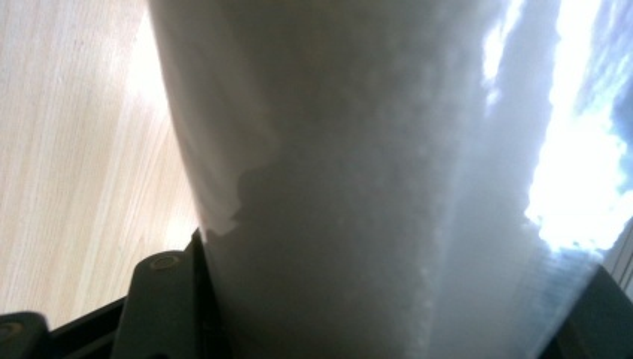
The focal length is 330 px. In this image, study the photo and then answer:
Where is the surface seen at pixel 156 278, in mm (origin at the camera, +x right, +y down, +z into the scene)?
(-34, 21, 68)

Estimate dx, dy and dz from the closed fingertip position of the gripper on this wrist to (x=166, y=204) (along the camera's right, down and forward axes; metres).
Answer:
(-0.119, 0.012, 0.125)

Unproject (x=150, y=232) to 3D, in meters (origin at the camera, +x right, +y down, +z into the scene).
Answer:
(-0.119, 0.038, 0.232)

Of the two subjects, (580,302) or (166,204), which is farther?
(166,204)

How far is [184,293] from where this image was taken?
0.211 ft

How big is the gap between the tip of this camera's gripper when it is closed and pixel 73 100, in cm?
13.7

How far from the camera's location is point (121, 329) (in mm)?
55

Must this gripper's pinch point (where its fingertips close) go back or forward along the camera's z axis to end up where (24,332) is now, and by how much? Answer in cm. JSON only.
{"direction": "back", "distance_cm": 5.5}

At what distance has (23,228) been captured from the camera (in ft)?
0.503

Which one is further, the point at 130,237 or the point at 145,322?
the point at 130,237

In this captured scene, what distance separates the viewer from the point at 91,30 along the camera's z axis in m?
0.149

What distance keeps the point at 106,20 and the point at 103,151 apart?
0.218 feet

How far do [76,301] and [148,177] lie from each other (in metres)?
0.084

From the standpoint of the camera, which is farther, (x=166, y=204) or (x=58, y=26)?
(x=166, y=204)

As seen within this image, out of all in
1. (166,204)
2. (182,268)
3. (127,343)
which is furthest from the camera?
(166,204)

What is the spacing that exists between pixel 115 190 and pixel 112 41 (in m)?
0.084

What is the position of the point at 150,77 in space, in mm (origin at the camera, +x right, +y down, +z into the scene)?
(-96, -59, 186)

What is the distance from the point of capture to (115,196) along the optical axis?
0.192m

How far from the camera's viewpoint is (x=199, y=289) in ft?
0.222

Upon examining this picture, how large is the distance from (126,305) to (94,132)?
141 millimetres

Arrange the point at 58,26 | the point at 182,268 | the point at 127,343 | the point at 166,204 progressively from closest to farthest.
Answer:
the point at 127,343, the point at 182,268, the point at 58,26, the point at 166,204

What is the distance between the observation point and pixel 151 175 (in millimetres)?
215

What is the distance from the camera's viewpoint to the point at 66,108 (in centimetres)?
15.1

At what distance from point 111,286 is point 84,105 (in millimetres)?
123

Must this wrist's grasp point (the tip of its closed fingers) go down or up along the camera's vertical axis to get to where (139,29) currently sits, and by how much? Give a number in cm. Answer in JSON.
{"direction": "up", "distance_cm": 8.5}

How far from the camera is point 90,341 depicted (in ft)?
0.218
